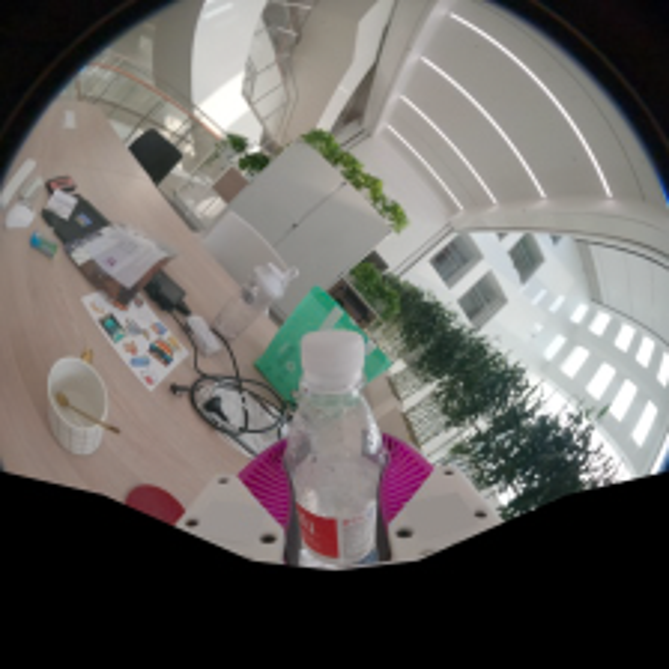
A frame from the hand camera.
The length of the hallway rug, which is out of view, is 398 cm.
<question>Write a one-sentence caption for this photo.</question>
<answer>A gripper holds a clear plastic bottle beside a cluttered table in a bright, plant-filled building.</answer>
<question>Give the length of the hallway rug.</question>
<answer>398 cm</answer>
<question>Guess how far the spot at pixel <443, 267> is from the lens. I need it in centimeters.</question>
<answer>607 centimeters</answer>
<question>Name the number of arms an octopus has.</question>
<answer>Eight arms</answer>
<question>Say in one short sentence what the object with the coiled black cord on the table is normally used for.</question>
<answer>A cord like that is normally used to carry power or data to an electronic device.</answer>
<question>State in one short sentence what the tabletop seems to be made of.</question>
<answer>The tabletop seems to be made of wood or a wood-look laminate.</answer>
